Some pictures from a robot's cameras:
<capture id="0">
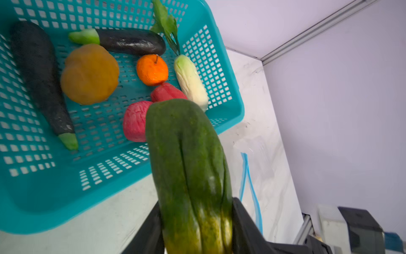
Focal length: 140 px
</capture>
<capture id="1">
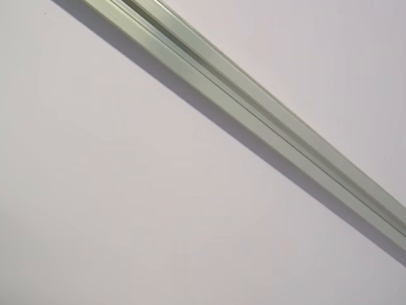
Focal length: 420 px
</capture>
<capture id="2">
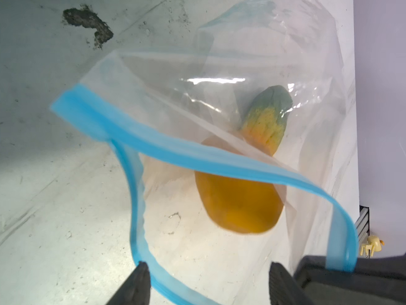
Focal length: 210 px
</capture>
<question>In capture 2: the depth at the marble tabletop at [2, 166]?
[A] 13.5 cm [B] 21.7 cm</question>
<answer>[A]</answer>
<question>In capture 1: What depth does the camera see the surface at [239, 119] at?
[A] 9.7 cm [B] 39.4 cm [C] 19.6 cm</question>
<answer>[B]</answer>
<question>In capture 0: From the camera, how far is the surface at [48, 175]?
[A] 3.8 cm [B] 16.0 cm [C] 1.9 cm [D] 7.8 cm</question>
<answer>[B]</answer>
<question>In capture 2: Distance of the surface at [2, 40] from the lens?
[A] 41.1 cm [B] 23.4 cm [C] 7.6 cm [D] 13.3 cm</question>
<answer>[D]</answer>
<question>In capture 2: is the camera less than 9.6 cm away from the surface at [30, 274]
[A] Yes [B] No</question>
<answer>[B]</answer>
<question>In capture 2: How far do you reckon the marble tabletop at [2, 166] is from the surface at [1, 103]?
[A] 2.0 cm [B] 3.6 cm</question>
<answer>[B]</answer>
